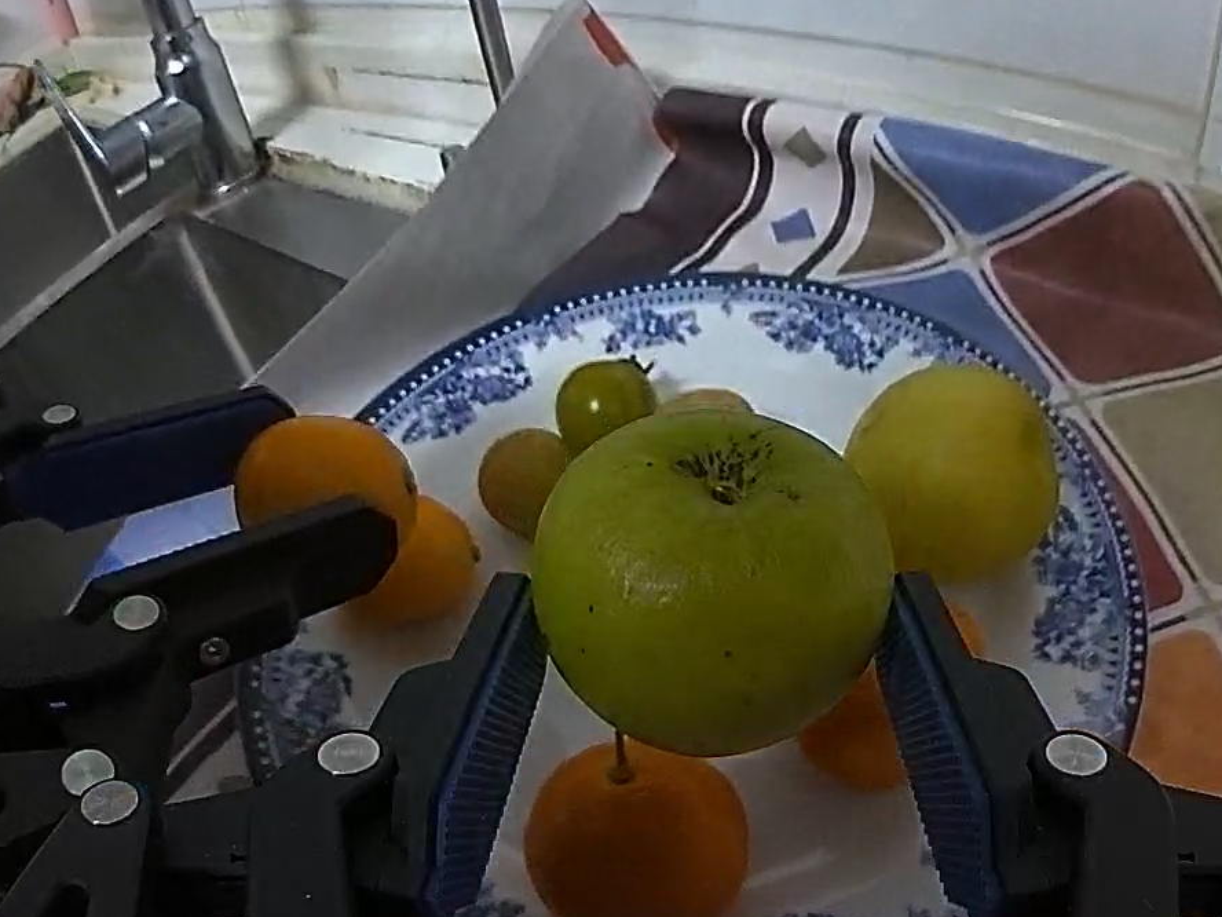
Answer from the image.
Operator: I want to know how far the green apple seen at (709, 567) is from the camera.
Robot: 9.9 cm
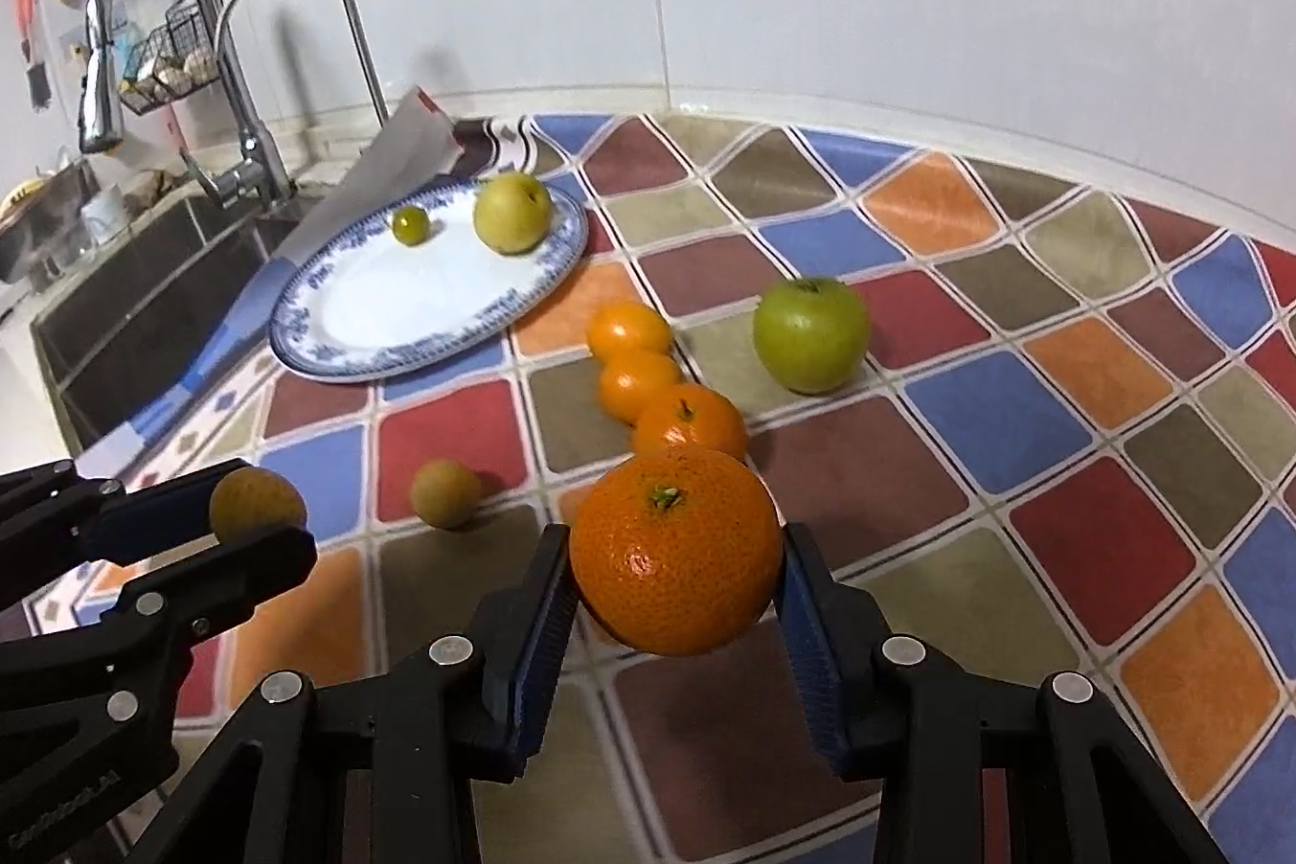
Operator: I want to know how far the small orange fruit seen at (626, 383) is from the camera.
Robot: 23.3 cm
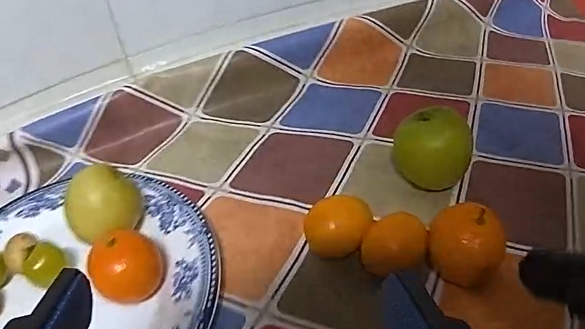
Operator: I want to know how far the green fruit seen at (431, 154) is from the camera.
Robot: 22.5 cm
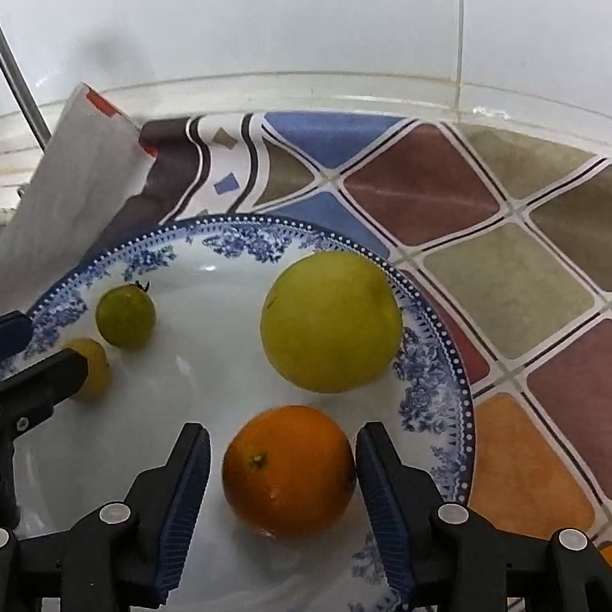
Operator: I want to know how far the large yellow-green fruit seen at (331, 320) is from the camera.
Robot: 13.3 cm
